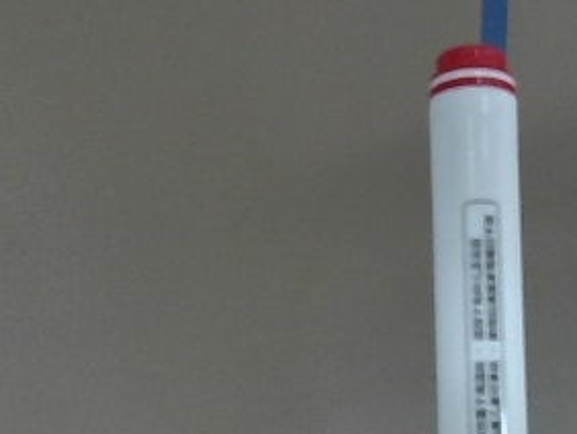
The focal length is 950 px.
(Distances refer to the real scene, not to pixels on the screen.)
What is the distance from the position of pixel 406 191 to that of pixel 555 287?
99 mm

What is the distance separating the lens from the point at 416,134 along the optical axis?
36.8 centimetres

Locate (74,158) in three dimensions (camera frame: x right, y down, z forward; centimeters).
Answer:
(-7.3, -1.9, 34.6)

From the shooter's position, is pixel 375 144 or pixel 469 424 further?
pixel 375 144

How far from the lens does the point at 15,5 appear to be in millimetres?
314

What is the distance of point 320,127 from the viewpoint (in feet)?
1.176

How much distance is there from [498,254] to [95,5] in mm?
199

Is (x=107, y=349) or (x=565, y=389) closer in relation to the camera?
(x=107, y=349)

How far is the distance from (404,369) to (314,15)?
178 millimetres

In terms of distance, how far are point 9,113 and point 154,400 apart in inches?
5.61

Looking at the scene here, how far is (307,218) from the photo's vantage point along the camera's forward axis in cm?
37.9

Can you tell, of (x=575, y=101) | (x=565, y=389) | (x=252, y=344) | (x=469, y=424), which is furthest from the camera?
(x=565, y=389)

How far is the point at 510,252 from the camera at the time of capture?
16.0 centimetres

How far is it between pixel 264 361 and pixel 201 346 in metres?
0.030

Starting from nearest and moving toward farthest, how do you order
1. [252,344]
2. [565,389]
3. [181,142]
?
[181,142], [252,344], [565,389]

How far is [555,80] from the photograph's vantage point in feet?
1.205

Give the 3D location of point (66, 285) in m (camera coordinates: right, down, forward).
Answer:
(-0.083, 0.027, 0.374)

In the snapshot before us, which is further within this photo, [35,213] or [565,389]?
[565,389]

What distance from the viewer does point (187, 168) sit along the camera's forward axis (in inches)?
14.04

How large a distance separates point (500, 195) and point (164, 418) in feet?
0.958

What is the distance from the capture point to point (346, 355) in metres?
0.424

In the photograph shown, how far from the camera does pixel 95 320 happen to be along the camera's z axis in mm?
386

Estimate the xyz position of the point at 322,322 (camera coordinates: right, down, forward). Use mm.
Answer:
(14, 45, 410)
